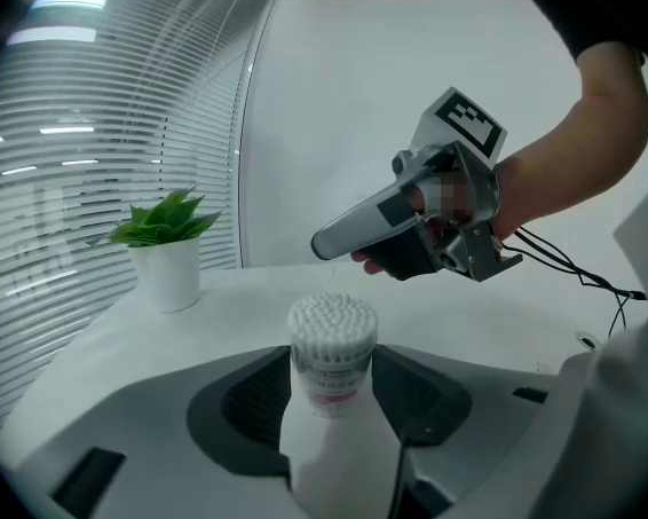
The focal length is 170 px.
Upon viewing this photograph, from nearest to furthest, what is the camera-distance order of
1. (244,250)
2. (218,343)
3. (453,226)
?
1. (453,226)
2. (218,343)
3. (244,250)

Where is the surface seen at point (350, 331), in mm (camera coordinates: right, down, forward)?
(13, 37, 84)

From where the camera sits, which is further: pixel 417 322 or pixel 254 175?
pixel 254 175

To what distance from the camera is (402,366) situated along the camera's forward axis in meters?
0.065

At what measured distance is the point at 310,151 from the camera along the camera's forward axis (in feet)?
1.769

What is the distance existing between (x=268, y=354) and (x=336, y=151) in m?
0.600

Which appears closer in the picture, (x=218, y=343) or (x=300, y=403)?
(x=300, y=403)

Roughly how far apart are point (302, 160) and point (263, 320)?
542 mm

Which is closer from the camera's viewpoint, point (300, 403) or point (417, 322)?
point (300, 403)

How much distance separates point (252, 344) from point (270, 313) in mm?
60

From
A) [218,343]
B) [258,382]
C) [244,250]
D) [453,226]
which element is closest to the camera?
[258,382]

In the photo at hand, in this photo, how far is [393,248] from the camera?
0.155 m

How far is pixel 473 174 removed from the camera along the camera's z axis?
9.7 cm

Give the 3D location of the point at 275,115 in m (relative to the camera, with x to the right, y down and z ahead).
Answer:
(-0.191, -0.540, 0.533)

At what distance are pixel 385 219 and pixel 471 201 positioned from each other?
7.5 cm

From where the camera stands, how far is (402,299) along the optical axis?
258mm

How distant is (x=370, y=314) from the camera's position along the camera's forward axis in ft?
0.303

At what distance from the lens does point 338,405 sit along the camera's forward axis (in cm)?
9.4

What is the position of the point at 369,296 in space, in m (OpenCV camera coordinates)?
(0.073, 0.060, 0.272)

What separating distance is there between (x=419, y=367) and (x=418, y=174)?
0.407 ft

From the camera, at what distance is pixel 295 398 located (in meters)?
0.108

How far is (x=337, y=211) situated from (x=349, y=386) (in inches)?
20.71

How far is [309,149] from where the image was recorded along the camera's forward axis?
1.765 feet
